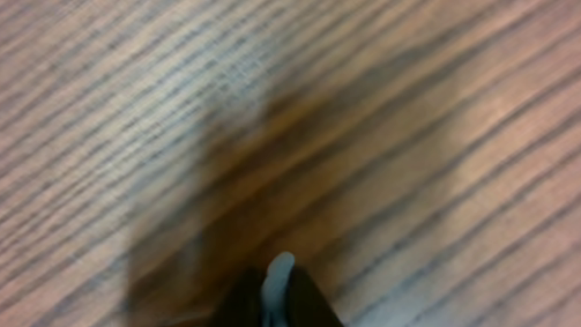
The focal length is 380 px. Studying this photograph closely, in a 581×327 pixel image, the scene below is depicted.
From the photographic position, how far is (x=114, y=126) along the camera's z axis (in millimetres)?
93

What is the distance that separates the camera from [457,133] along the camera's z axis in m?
0.098

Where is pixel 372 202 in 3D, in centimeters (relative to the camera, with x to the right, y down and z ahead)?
(2.1, 1.0, 9.8)

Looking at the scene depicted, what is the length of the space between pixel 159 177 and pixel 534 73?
3.91 inches

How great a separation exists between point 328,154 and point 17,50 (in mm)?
83

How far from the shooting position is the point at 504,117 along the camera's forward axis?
9.8 centimetres

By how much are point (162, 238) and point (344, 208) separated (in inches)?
1.88

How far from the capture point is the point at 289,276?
0.091 meters

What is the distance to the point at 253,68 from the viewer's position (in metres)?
0.093

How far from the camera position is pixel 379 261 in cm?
10.0

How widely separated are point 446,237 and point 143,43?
0.092 meters

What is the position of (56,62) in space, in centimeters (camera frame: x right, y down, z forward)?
(-5.9, -2.5, 9.1)

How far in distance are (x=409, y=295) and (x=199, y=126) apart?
0.231ft

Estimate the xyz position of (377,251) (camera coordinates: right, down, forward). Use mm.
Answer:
(22, 23, 100)

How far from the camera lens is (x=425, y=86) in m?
0.096

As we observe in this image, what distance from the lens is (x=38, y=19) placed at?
8.9cm

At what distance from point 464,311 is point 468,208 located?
0.091 ft

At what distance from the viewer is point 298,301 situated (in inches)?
2.90
